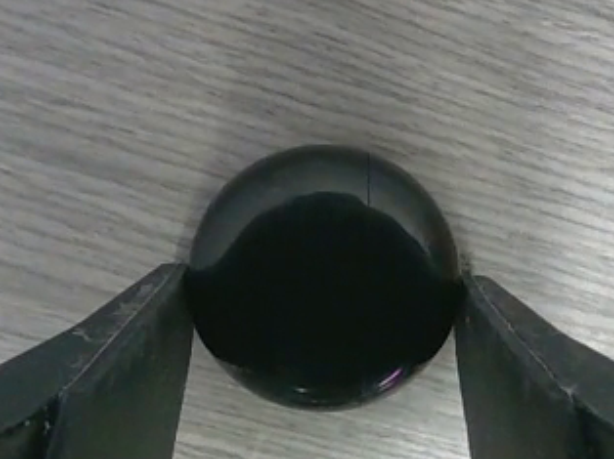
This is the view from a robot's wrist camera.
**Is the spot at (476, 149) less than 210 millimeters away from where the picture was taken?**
yes

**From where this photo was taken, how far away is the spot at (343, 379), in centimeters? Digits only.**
13.5

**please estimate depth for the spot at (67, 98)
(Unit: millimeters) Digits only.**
139

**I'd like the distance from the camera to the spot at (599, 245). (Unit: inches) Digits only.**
5.7

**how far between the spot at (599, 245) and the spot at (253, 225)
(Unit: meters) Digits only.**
0.066

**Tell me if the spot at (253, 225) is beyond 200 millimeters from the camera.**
no

